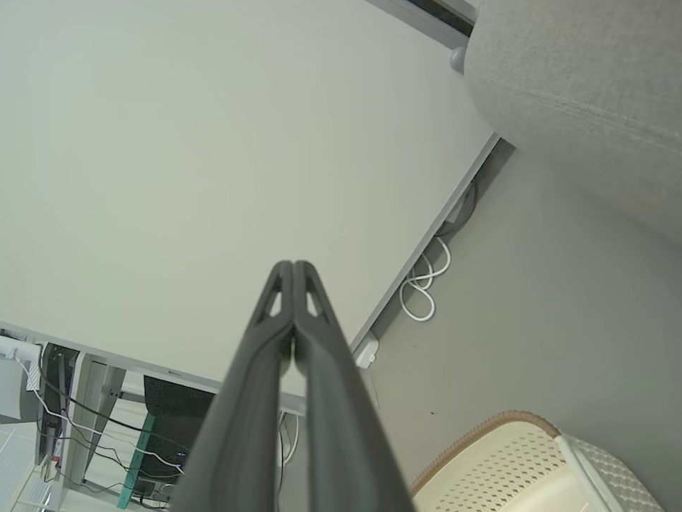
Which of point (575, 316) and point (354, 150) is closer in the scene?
point (575, 316)

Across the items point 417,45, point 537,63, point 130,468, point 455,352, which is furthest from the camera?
point 130,468

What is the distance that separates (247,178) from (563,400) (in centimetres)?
65.2

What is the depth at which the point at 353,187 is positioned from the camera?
75.0 cm

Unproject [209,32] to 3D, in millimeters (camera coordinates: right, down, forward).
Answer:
(-224, -383, 562)

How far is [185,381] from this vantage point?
3.125 feet

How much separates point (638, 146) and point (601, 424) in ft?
1.361

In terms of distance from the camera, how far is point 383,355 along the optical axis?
3.175ft

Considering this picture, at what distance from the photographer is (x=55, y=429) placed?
3.698 feet

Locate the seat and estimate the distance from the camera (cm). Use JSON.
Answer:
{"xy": [619, 107], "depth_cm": 22.4}

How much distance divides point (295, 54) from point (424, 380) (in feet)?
2.336

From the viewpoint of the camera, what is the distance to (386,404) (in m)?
0.885

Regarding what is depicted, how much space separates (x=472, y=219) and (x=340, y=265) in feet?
1.046

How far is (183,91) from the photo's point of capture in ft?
1.961

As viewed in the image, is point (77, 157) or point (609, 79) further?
point (77, 157)

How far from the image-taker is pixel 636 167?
232 mm

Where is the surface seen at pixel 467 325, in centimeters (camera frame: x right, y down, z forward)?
(25.4, 14.2, 74.7)

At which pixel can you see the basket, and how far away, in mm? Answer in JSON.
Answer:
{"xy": [526, 461], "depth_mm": 486}

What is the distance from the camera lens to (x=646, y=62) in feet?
0.666
